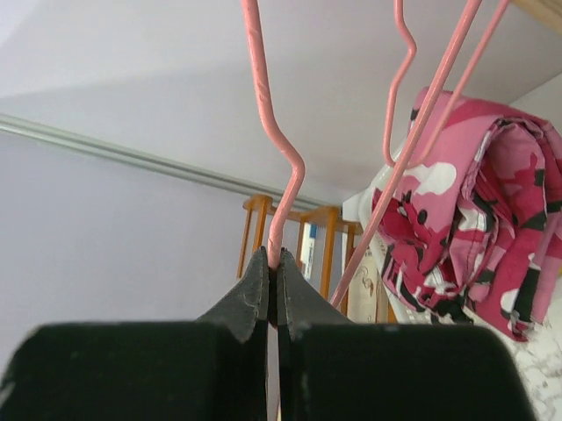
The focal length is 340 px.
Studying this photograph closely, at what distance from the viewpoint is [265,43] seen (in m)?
0.492

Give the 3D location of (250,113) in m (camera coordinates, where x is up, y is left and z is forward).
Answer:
(0.183, 0.054, 0.643)

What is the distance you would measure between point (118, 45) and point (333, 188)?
577mm

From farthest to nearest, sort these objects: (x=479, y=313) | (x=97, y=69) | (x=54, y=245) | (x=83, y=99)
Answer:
(x=54, y=245), (x=83, y=99), (x=97, y=69), (x=479, y=313)

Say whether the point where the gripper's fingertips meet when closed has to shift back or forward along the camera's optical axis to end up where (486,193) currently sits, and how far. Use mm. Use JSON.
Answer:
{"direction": "forward", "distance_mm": 197}

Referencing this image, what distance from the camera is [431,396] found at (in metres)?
0.030

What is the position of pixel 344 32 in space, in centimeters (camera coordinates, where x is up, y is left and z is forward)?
(24.4, -8.9, 46.6)

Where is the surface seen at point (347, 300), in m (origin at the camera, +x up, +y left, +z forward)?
(-0.206, -0.157, 0.790)

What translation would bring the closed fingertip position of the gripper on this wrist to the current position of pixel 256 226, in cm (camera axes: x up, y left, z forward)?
(-1.0, 4.2, 52.9)

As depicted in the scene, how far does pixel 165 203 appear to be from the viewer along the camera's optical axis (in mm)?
816

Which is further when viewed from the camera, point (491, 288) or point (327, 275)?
point (327, 275)

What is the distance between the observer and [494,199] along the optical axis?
34.7 centimetres

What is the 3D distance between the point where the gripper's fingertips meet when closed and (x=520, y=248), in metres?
0.308

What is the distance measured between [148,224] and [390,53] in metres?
0.604

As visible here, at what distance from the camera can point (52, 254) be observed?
2.260 feet

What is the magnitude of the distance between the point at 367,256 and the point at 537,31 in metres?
0.479

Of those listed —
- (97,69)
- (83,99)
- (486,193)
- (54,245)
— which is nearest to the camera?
(486,193)

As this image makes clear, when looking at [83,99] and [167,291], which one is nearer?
[83,99]

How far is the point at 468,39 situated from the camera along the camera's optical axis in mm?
458

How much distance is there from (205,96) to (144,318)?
1.547ft

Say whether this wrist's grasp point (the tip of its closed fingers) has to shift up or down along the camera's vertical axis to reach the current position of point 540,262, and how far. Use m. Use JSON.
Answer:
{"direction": "down", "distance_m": 0.030}

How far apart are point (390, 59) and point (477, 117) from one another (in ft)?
0.746

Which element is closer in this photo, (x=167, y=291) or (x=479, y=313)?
(x=479, y=313)

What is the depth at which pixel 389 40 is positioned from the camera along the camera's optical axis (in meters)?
0.473

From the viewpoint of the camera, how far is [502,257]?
0.355 m

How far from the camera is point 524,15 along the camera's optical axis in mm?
424

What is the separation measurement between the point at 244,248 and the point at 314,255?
0.492 ft
